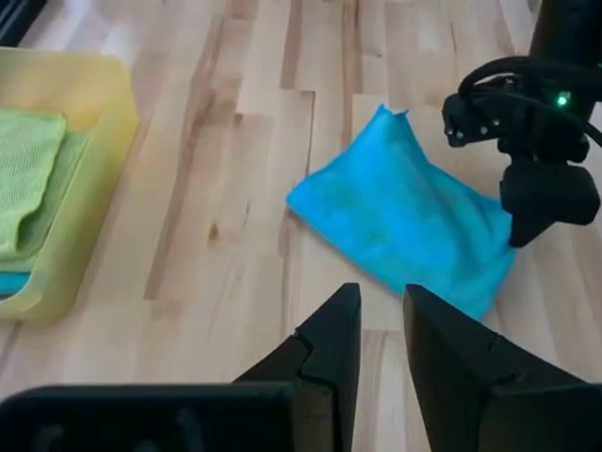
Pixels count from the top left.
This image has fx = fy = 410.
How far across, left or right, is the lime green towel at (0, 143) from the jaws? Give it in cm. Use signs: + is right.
-30.2

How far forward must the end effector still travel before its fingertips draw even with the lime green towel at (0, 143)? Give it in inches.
9.7

